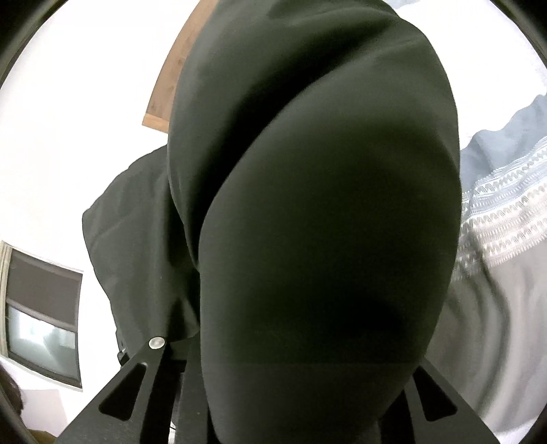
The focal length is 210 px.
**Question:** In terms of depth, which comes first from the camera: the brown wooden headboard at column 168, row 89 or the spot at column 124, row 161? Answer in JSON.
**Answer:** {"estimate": "brown wooden headboard at column 168, row 89"}

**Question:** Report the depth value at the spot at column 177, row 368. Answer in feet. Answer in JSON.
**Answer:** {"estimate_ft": 0.2}

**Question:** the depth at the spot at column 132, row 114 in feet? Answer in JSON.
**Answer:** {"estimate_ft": 3.8}

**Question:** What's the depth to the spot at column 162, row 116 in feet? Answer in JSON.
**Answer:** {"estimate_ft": 4.0}

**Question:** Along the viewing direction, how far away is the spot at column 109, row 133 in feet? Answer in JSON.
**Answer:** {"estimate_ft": 4.1}

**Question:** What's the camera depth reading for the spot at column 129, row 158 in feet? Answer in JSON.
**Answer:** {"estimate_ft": 5.2}

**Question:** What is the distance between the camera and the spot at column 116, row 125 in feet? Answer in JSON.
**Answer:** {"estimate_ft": 3.9}

